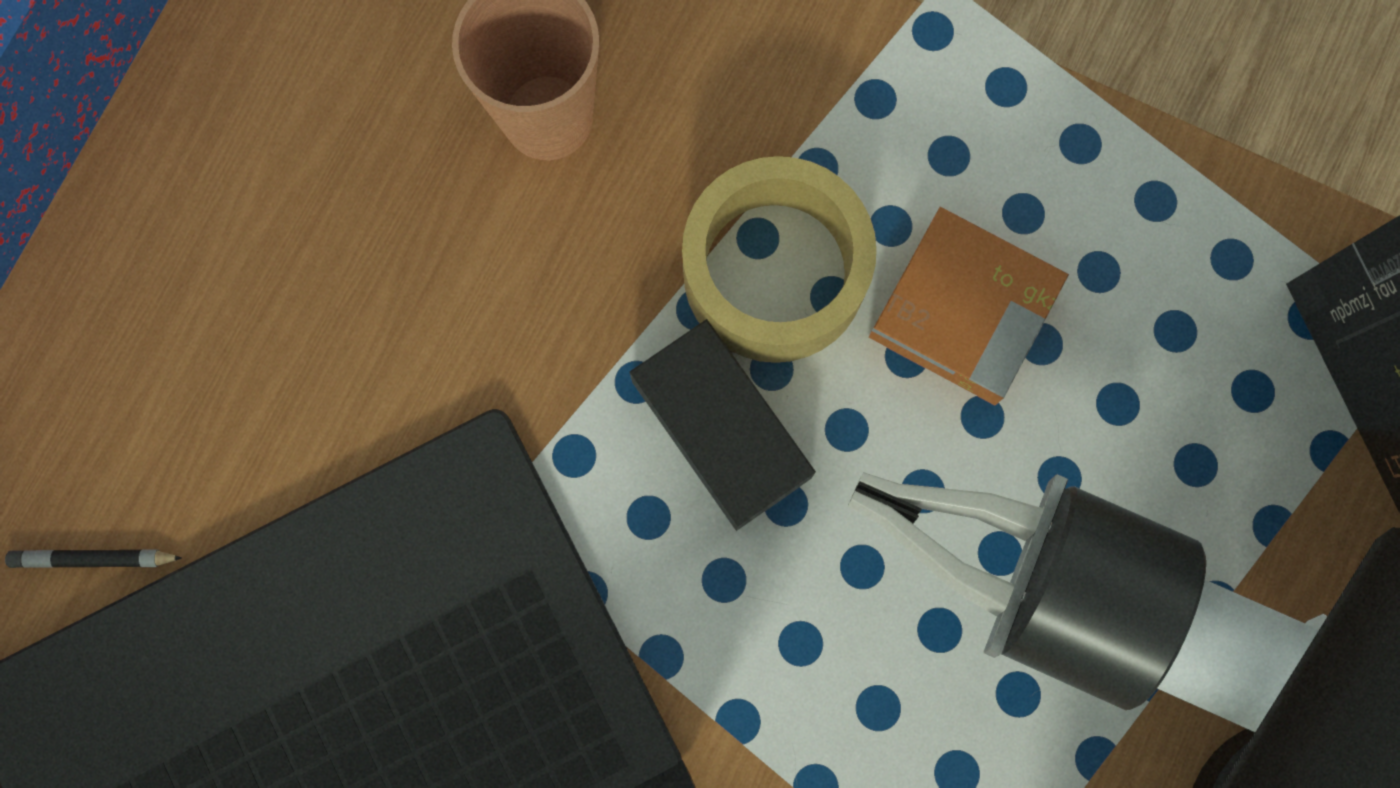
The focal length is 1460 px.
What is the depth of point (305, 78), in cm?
81.5
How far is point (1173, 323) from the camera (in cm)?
79.1
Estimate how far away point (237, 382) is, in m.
0.787
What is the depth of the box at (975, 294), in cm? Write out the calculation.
Real size: about 8.0 cm
Opposite edges: (934, 371), (1004, 240)
Size in the image = sqrt((1004 - 934)^2 + (371 - 240)^2) = 149 px
Depth = focal length * real size / size in the image = 1460 * 8.0 / 149 = 78.4 cm
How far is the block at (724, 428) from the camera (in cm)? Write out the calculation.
Real size: about 9.8 cm
Opposite edges: (667, 346), (776, 502)
Size in the image = sqrt((776 - 667)^2 + (502 - 346)^2) = 190 px
Depth = focal length * real size / size in the image = 1460 * 9.8 / 190 = 75.3 cm
